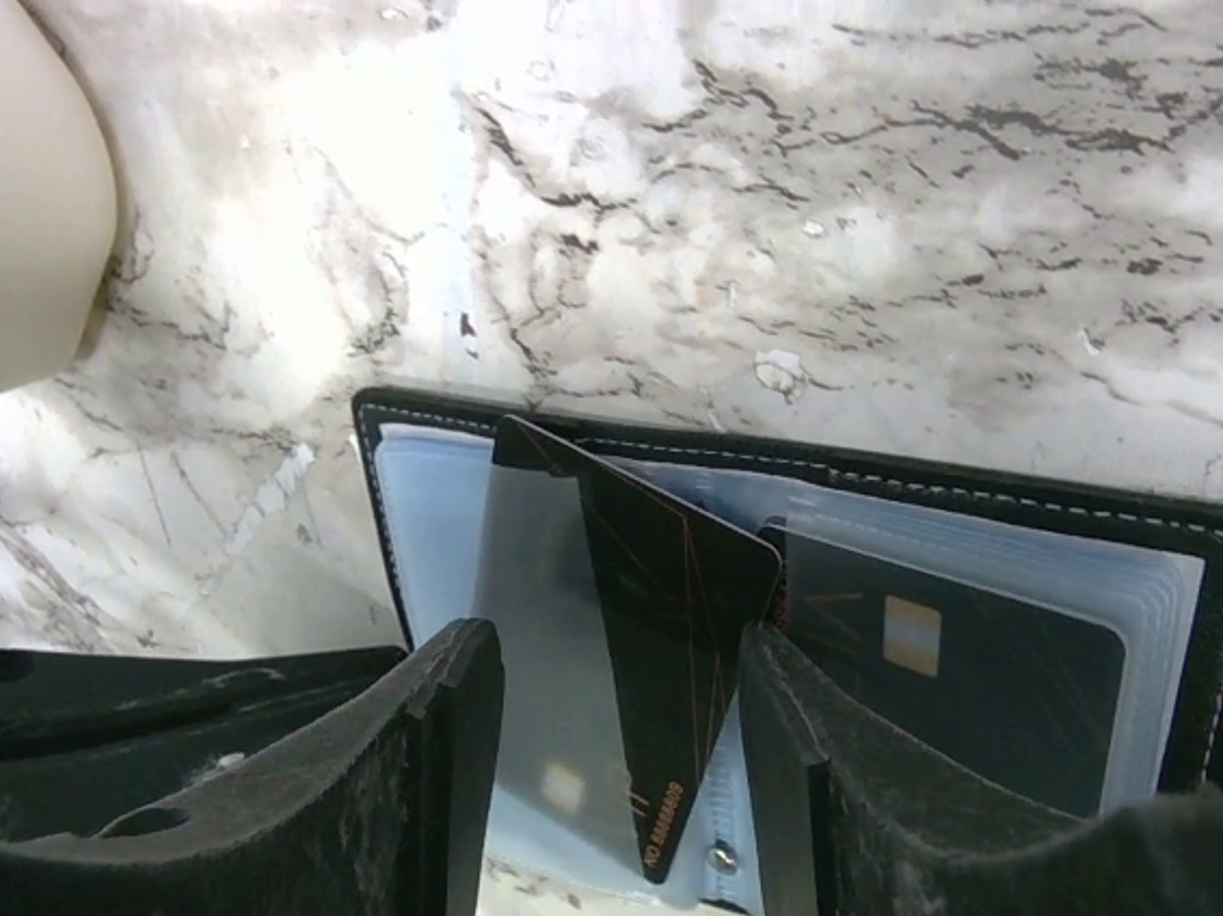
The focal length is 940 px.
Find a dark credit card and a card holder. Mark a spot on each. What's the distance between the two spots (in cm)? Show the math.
Dark credit card: pixel (971, 664), depth ≈ 13.3 cm
Card holder: pixel (1157, 567), depth ≈ 11.6 cm
Difference in the image plane ≈ 2.3 cm
Depth difference = 13.3 - 11.6 = 1.7 cm
Straight-line distance = sqrt(difference in the image plane^2 + depth difference^2) = sqrt(2.3^2 + 1.7^2) = 2.9 cm
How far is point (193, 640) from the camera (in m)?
0.283
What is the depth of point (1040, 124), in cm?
10.7
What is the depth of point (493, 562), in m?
0.178
